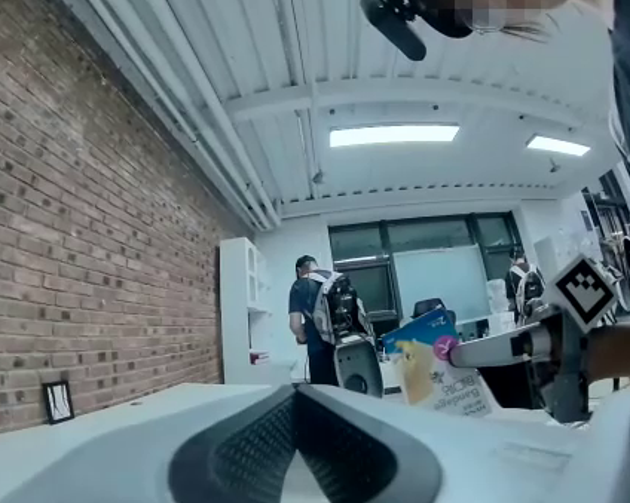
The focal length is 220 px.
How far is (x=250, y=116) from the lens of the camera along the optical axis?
1704 mm

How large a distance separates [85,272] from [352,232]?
350.6cm

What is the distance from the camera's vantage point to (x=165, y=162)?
4.542 feet

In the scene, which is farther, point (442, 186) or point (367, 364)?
point (442, 186)

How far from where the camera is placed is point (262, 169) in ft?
8.622

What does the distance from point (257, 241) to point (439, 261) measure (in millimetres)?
2951

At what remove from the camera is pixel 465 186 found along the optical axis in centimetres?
348.8

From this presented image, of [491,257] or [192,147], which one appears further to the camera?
[491,257]

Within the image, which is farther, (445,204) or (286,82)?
(445,204)

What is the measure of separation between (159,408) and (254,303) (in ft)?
4.535

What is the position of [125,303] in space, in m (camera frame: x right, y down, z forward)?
(-0.946, 0.241, 0.876)

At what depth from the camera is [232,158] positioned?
77.61 inches

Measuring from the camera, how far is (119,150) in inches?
36.85

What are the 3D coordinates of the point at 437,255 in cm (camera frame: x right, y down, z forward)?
(205.7, 4.3, 358.4)

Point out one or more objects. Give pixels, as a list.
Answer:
- windows (437, 233)
- brick wall (33, 244)

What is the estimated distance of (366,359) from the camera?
1.261m

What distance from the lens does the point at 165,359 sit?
1.076m

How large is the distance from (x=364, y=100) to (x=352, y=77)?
0.834ft
